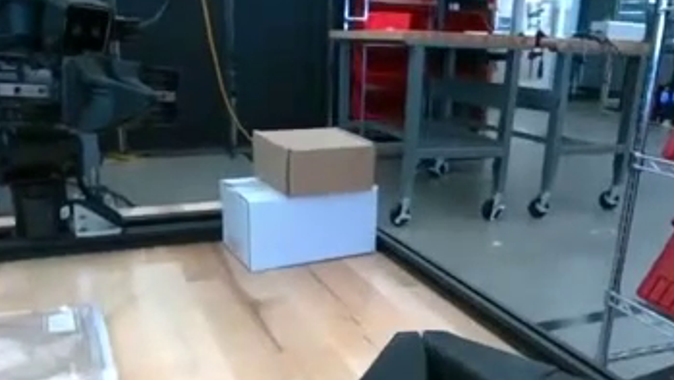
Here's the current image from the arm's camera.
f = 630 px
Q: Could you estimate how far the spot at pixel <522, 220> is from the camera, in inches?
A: I'd say 138.9 in.
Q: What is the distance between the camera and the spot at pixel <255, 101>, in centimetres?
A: 442.3 cm or so.
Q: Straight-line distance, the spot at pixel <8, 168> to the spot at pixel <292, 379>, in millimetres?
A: My estimate is 395 mm.
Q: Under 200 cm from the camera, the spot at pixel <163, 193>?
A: no
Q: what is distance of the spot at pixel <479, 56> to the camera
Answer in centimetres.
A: The spot at pixel <479, 56> sits about 390.6 cm away.
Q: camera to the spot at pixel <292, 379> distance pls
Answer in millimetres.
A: Depth: 457 mm.
